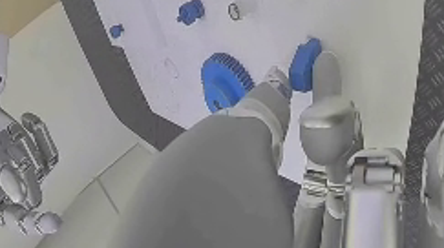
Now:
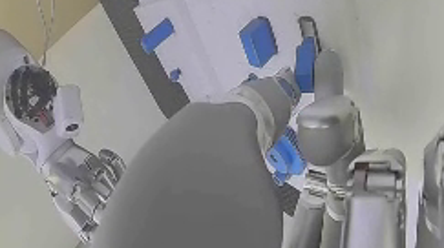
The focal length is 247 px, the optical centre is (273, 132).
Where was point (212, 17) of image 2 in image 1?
out of view
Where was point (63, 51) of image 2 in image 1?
[17, 49]
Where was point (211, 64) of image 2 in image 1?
[152, 6]
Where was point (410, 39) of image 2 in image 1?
out of view
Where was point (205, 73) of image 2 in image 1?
[146, 19]
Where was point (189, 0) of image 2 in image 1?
out of view
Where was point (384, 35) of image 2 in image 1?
out of view
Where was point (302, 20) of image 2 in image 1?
out of view
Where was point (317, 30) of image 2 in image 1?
out of view
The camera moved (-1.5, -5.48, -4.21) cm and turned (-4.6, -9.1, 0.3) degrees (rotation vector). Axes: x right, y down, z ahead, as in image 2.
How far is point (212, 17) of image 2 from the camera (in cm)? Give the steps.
Same point in image 1: out of view, so can't triangulate
Estimated depth ~ 19.8 cm
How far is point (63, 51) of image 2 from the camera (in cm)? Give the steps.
Same point in image 1: (17, 49)
Lens distortion: too large to triangulate
Estimated depth ~ 105.3 cm
